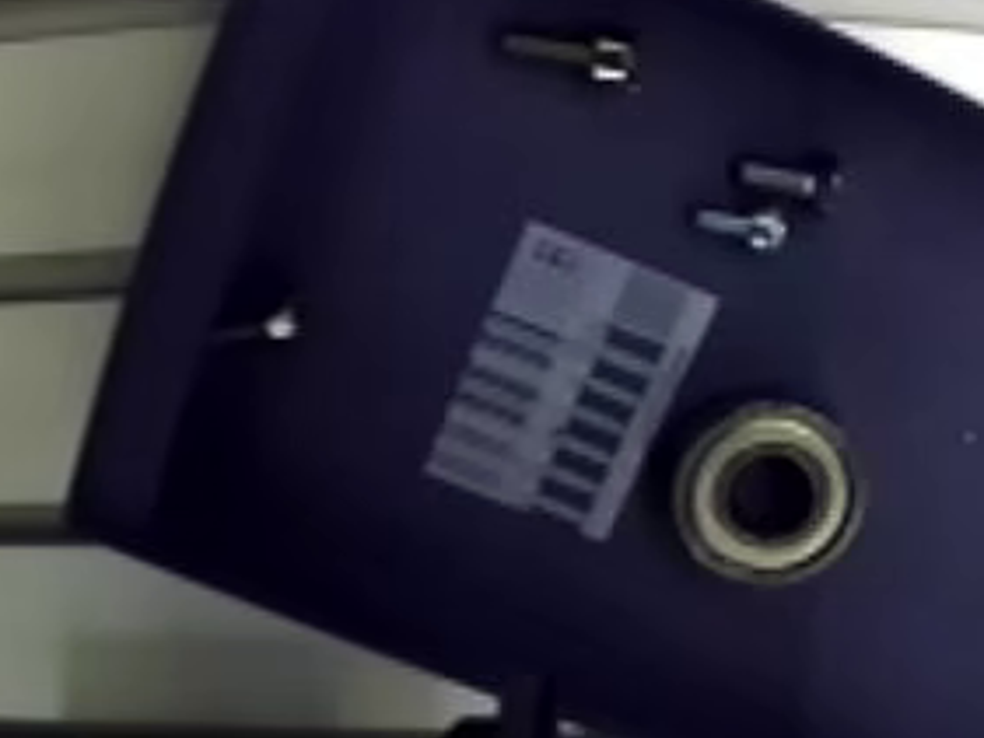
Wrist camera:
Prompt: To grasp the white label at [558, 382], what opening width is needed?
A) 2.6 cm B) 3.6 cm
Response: B)

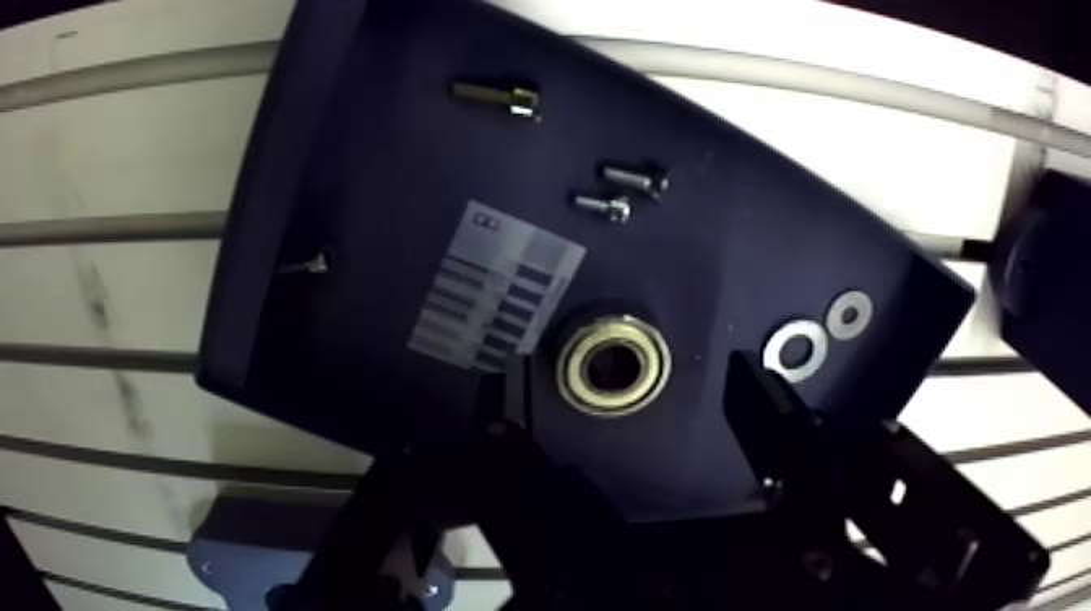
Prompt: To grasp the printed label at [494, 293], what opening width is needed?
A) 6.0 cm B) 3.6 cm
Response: B)

